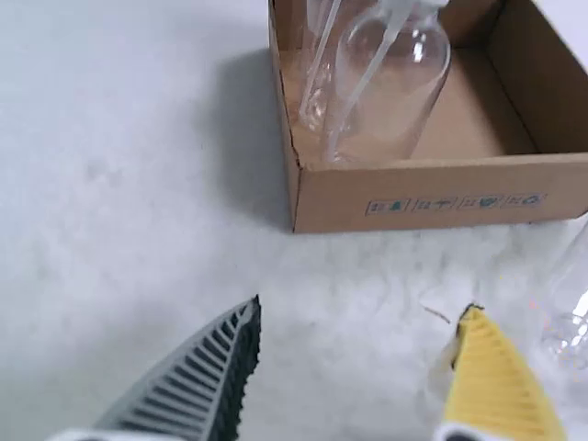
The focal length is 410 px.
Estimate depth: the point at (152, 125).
0.224 m
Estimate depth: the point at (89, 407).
0.157 m
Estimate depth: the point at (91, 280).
0.180 m
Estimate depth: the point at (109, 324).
0.172 m
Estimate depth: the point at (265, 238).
0.193 m
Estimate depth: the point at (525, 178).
0.186 m
